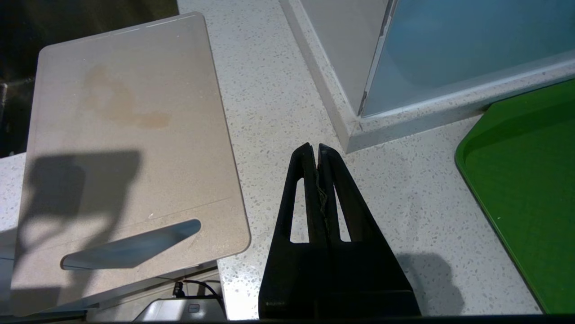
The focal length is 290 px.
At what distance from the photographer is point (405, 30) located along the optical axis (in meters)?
0.228

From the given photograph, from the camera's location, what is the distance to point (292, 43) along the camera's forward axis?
1.488 ft

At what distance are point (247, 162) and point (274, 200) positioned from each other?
0.208 feet

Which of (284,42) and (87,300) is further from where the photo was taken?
(284,42)

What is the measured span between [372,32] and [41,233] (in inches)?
16.83

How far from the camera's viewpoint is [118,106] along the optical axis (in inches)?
16.41

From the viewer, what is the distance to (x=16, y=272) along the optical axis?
13.00 inches

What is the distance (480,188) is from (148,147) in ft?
1.378

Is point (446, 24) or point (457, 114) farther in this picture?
point (457, 114)

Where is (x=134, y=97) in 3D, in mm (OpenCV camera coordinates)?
(-222, -93, 422)

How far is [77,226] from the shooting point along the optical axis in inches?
13.70

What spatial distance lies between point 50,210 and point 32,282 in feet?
0.269

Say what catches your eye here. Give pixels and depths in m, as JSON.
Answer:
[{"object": "cutting board", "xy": [130, 134], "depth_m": 0.397}]

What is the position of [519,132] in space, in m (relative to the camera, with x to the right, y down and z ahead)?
(0.295, -0.037, 0.364)

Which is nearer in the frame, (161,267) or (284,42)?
(161,267)

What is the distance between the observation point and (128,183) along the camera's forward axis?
1.207ft

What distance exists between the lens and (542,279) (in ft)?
0.969

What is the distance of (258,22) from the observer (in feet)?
1.567
